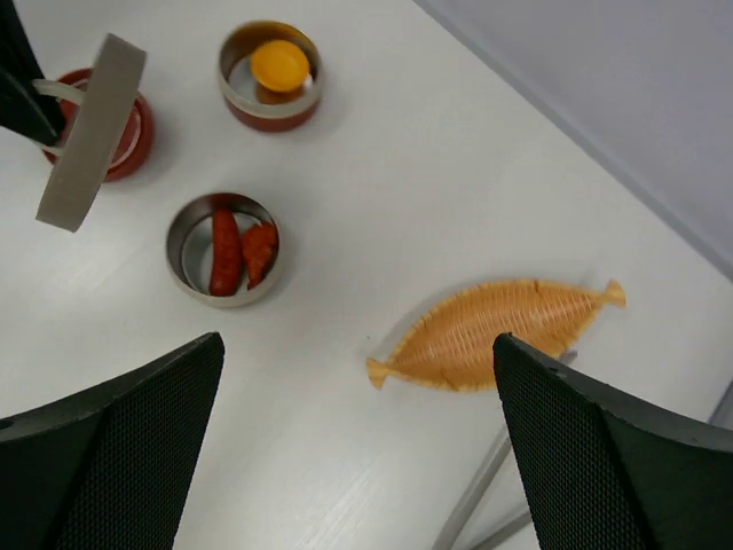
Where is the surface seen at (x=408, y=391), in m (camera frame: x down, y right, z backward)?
(0.119, 0.044, -0.476)

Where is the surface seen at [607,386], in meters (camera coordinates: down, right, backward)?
(0.024, 0.053, -0.098)

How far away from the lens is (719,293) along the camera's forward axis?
1.829ft

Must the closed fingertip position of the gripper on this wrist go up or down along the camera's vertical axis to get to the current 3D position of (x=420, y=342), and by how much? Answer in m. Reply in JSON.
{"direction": "down", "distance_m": 0.046}

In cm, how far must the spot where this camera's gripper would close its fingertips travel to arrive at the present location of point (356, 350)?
33.3

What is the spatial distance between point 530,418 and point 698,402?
1.786 ft

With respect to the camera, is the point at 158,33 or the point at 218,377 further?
the point at 158,33

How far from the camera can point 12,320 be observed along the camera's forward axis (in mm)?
435

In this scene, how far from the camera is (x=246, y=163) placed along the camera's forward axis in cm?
50.6

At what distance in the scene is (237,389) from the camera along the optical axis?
451mm

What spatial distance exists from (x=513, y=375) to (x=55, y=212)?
238mm

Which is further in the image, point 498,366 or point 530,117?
point 530,117

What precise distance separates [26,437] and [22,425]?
11mm

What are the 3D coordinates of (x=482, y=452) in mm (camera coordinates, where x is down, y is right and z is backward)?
(183, 123, -473)

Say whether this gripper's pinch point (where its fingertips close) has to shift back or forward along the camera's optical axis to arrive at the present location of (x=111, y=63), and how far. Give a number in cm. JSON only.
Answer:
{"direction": "forward", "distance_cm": 6.6}

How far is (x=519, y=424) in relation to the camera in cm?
12.4

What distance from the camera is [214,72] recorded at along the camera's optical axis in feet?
1.721

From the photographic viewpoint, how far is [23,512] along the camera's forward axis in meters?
0.062

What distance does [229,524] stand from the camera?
423 millimetres

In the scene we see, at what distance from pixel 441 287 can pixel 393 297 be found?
0.186 feet

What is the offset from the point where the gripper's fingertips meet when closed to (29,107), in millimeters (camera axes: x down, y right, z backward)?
(-111, -175, -86)

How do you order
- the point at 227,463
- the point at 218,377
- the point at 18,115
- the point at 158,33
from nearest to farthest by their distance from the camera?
the point at 218,377 → the point at 18,115 → the point at 227,463 → the point at 158,33

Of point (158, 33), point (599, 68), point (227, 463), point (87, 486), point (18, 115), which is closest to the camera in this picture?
point (87, 486)

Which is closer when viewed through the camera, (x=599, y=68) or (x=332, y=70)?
(x=599, y=68)

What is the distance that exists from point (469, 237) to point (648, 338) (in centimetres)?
24.7

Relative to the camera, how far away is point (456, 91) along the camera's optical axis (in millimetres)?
566

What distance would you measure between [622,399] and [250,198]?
407 millimetres
